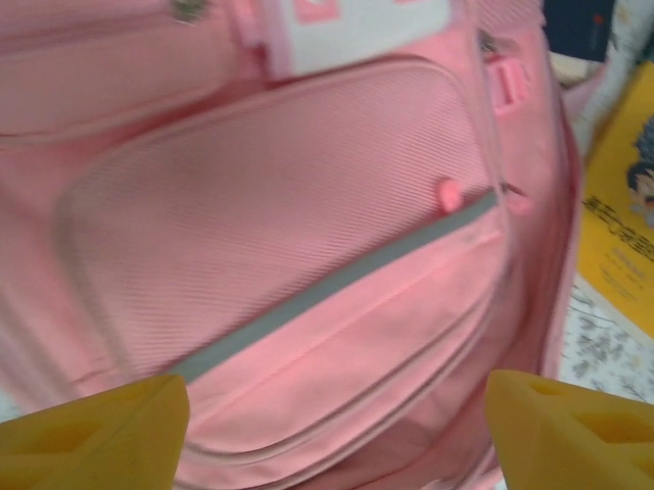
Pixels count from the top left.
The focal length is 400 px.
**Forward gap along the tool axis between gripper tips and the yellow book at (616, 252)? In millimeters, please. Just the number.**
219

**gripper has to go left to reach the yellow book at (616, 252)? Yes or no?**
No.

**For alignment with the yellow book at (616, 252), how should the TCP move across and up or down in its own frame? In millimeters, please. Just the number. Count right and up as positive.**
(231, -74)

